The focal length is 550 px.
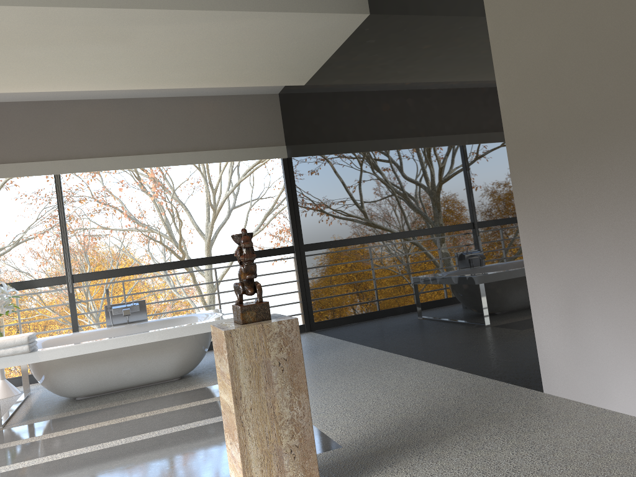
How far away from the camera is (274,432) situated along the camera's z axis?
2.05 m

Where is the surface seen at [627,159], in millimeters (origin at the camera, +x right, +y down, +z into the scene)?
(1342, -319, 2388)

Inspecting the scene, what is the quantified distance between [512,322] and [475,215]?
2.24 feet

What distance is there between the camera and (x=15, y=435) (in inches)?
146

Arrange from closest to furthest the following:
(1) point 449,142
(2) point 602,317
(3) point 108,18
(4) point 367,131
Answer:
(2) point 602,317 < (1) point 449,142 < (3) point 108,18 < (4) point 367,131

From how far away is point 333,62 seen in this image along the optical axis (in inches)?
205

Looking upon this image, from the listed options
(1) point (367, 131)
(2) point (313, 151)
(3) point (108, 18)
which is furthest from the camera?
(2) point (313, 151)

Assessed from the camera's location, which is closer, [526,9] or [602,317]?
[602,317]

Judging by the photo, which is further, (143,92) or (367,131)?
(143,92)

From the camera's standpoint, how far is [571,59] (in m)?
2.61

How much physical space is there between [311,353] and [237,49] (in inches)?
113

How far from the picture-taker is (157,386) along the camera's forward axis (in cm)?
474

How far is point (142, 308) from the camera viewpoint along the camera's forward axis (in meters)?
5.67

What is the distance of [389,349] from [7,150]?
4465 millimetres

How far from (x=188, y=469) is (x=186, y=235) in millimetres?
5737

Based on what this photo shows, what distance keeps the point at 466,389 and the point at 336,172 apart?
2717 mm

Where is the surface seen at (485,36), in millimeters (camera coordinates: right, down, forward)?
(960, -1128, 3158)

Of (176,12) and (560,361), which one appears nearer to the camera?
(560,361)

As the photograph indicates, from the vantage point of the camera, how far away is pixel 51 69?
4.64 metres

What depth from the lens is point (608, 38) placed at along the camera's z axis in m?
2.41

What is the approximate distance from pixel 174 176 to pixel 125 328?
11.6 ft

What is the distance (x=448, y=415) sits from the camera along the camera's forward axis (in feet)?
9.45

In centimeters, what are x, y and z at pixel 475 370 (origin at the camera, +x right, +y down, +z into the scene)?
(104, 91, 363)
